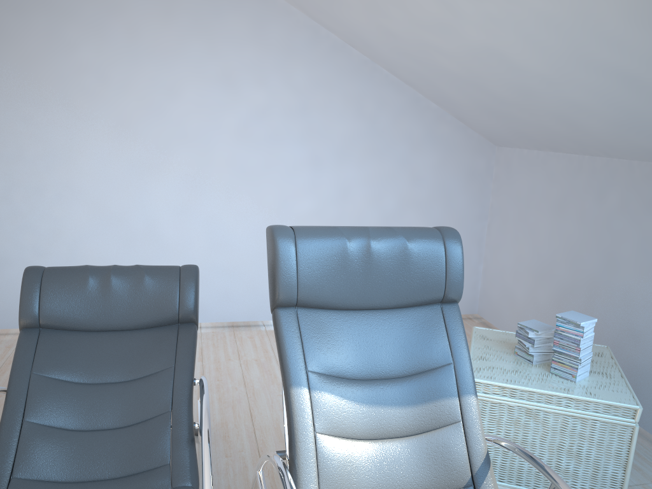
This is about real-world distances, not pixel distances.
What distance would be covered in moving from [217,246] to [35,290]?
6.58ft

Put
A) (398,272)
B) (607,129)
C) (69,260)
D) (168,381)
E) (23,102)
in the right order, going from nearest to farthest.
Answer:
1. (398,272)
2. (168,381)
3. (607,129)
4. (23,102)
5. (69,260)

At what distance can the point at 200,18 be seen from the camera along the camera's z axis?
394cm

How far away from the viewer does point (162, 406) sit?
2.17 meters

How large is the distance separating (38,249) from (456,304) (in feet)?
10.4

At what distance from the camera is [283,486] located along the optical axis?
5.04 ft

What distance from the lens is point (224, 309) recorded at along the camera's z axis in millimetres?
4447

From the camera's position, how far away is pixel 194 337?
7.97ft

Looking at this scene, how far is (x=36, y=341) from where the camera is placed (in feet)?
7.52

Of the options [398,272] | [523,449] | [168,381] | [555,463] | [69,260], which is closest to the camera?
[523,449]

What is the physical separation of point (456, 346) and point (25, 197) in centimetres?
326

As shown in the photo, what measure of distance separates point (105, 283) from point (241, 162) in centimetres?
197

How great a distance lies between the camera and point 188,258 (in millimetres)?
4292

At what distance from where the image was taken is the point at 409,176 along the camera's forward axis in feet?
15.0

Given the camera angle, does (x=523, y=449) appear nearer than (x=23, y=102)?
Yes

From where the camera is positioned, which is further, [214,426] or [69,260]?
[69,260]

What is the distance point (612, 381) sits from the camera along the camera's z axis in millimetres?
2649

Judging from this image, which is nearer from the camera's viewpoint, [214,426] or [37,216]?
[214,426]

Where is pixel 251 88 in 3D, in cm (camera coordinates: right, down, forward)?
(-54, -114, 413)

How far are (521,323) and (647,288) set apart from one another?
2.82 feet

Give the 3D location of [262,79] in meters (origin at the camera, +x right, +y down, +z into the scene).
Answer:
(-0.47, -1.20, 4.13)

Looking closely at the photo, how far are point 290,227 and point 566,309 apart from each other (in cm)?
251

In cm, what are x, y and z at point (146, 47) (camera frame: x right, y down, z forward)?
(-124, -136, 391)
